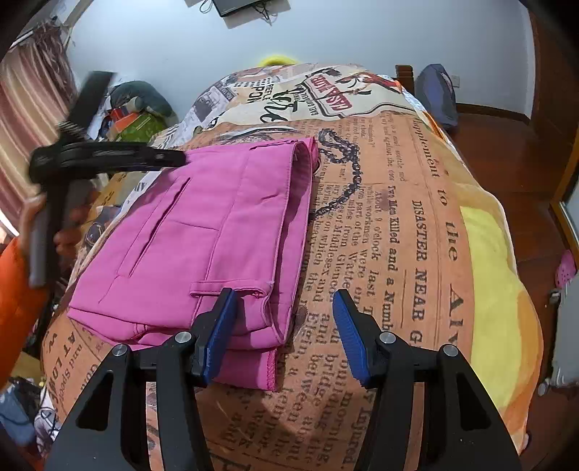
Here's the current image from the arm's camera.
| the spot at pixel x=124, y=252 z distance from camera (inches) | 5.7 |
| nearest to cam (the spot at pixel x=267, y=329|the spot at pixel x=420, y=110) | spot at pixel x=267, y=329 |
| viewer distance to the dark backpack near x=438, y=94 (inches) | 33.9 |
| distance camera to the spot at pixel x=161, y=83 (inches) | 48.5 |
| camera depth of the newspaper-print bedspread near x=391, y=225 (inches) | 6.6 |
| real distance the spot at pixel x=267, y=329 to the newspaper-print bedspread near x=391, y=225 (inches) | 5.0 |
